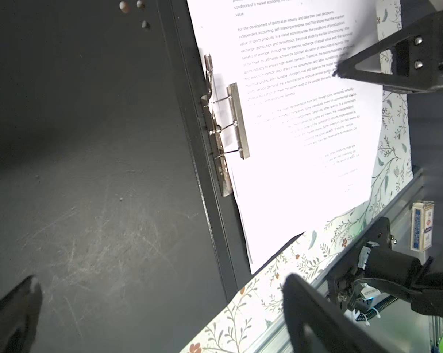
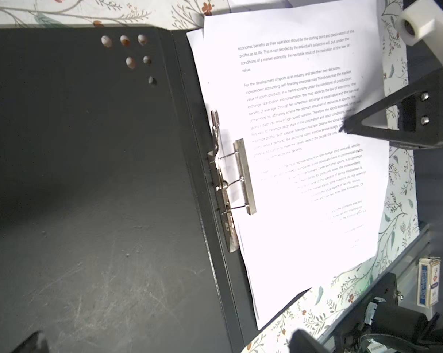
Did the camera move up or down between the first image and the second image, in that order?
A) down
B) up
B)
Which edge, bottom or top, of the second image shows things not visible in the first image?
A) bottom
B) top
B)
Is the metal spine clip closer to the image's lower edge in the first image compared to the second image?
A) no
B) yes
A)
